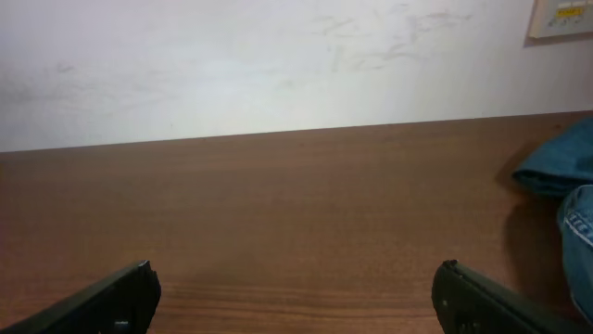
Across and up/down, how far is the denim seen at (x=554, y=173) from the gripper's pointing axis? Right by 0.283 meters, then down by 0.071 meters
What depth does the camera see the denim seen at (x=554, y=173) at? ~0.325 meters
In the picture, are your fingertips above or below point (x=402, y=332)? Above
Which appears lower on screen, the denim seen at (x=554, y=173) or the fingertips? The fingertips
